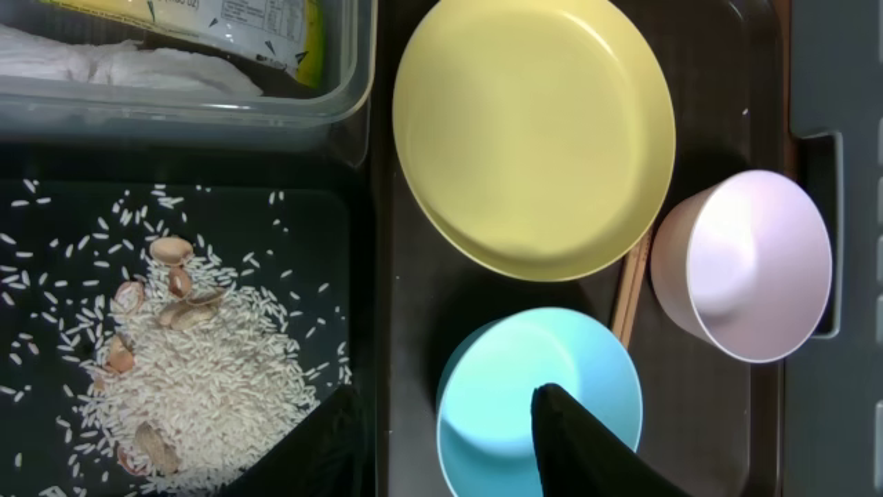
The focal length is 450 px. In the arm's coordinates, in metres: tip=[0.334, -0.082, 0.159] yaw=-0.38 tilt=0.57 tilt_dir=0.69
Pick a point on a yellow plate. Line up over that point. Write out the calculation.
Yellow plate: pixel (531, 131)
Spot straight below the gripper: (355, 319)
Gap right in the image ~ 0.107 m
Gap up in the image ~ 0.117 m
Image right, in the arm's axes = (cos(yaw), sin(yaw)) = (cos(-0.38), sin(-0.38)) = (0.929, -0.371)
Image up, in the arm's axes = (-sin(yaw), cos(yaw)) = (0.371, 0.929)
Move = gap right * image right + gap up * image up = 0.107 * (0.929, -0.371) + 0.117 * (0.371, 0.929) = (0.143, 0.069) m
Goal = tip + move = (0.334, -0.082) + (0.143, 0.069) = (0.477, -0.013) m
Distance to move = sqrt(0.143**2 + 0.069**2) = 0.159 m
Lined up already (within 0.02 m)? 0.159 >= 0.02, so no
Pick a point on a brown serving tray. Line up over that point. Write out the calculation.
Brown serving tray: pixel (402, 318)
Spot straight below the gripper: (355, 319)
Gap right in the image ~ 0.027 m
Gap up in the image ~ 0.000 m
Image right, in the arm's axes = (cos(yaw), sin(yaw)) = (cos(-0.38), sin(-0.38)) = (0.929, -0.371)
Image up, in the arm's axes = (-sin(yaw), cos(yaw)) = (0.371, 0.929)
Move = gap right * image right + gap up * image up = 0.027 * (0.929, -0.371) + 0.000 * (0.371, 0.929) = (0.025, -0.010) m
Goal = tip + move = (0.334, -0.082) + (0.025, -0.010) = (0.359, -0.092) m
Distance to move = sqrt(0.025**2 + (-0.010)**2) = 0.027 m
Lined up already (within 0.02 m)? 0.027 >= 0.02, so no
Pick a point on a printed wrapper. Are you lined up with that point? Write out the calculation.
Printed wrapper: pixel (236, 21)
Spot straight below the gripper: (355, 319)
Gap right in the image ~ -0.064 m
Gap up in the image ~ 0.152 m
Image right, in the arm's axes = (cos(yaw), sin(yaw)) = (cos(-0.38), sin(-0.38)) = (0.929, -0.371)
Image up, in the arm's axes = (-sin(yaw), cos(yaw)) = (0.371, 0.929)
Move = gap right * image right + gap up * image up = -0.064 * (0.929, -0.371) + 0.152 * (0.371, 0.929) = (-0.003, 0.165) m
Goal = tip + move = (0.334, -0.082) + (-0.003, 0.165) = (0.331, 0.083) m
Distance to move = sqrt((-0.003)**2 + 0.165**2) = 0.165 m
Lined up (within 0.02 m)? 0.165 >= 0.02, so no
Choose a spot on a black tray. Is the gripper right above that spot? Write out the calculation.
Black tray: pixel (55, 222)
Spot straight below the gripper: (355, 319)
Gap right in the image ~ -0.144 m
Gap up in the image ~ 0.050 m
Image right, in the arm's axes = (cos(yaw), sin(yaw)) = (cos(-0.38), sin(-0.38)) = (0.929, -0.371)
Image up, in the arm's axes = (-sin(yaw), cos(yaw)) = (0.371, 0.929)
Move = gap right * image right + gap up * image up = -0.144 * (0.929, -0.371) + 0.050 * (0.371, 0.929) = (-0.115, 0.100) m
Goal = tip + move = (0.334, -0.082) + (-0.115, 0.100) = (0.219, 0.018) m
Distance to move = sqrt((-0.115)**2 + 0.100**2) = 0.152 m
Lined up (within 0.02 m)? 0.152 >= 0.02, so no
